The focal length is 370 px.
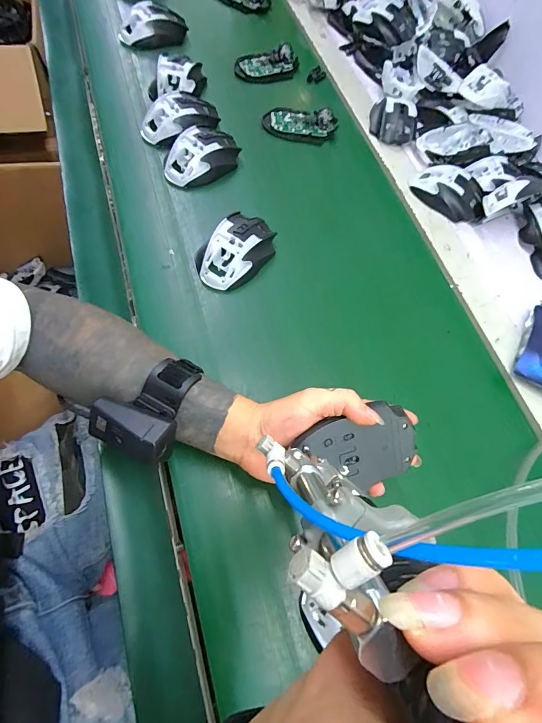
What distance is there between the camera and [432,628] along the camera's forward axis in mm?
83

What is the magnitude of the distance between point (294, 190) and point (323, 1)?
1.423 ft

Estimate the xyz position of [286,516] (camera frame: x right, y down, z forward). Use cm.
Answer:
(1.5, 14.8, 35.5)

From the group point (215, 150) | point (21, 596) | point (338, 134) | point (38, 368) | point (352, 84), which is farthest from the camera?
point (352, 84)

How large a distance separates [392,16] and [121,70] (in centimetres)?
48.3

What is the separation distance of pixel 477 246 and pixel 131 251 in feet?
1.578

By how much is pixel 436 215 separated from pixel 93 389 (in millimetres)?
516

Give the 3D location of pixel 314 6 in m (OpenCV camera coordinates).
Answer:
(0.088, -0.712, 0.746)

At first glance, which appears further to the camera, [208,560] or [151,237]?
[151,237]

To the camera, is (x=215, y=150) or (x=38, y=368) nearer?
(x=38, y=368)

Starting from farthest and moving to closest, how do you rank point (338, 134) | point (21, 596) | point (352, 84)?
point (352, 84), point (338, 134), point (21, 596)

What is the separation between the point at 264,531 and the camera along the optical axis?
0.346 metres

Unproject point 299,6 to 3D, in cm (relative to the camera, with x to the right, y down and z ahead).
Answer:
(5.9, -73.9, 77.4)

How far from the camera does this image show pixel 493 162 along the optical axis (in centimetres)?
57.6

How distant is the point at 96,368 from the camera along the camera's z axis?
0.313m

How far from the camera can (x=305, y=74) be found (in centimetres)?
65.5

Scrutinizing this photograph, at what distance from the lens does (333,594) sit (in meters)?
0.086

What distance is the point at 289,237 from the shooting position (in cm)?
71.4

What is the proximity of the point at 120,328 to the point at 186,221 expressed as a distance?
8.76 inches

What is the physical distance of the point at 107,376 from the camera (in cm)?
31.4

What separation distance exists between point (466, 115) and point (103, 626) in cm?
91.1

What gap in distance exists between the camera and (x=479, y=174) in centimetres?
56.6

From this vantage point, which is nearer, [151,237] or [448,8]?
[151,237]
